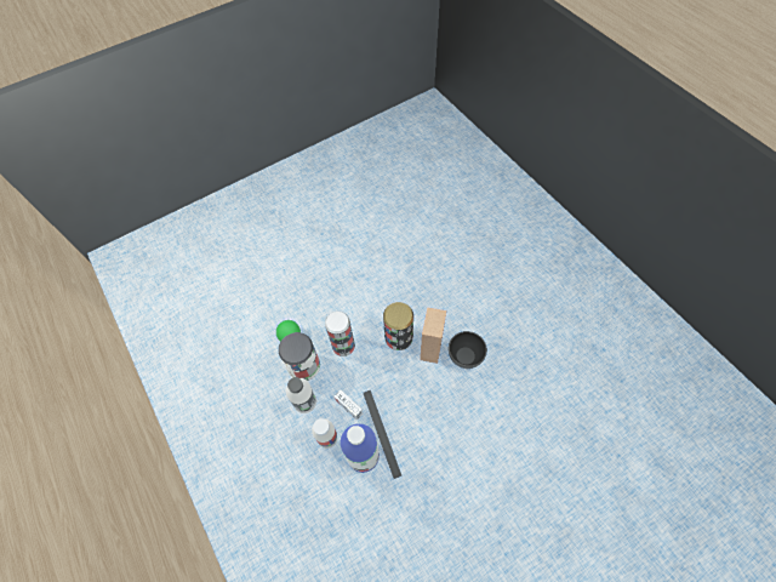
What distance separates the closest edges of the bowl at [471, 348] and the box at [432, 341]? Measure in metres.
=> 0.016
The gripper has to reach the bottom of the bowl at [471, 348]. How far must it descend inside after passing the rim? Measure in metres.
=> 0.042
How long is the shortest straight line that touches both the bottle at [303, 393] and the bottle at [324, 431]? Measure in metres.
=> 0.046
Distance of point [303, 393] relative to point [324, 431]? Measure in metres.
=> 0.088
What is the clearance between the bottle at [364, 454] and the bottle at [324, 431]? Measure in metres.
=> 0.029
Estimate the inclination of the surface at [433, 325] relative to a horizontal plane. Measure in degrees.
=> 0
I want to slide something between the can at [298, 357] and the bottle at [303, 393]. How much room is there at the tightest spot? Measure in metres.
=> 0.020
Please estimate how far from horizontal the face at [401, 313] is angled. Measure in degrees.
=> 0
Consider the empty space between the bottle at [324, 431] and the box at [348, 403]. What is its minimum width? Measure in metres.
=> 0.045
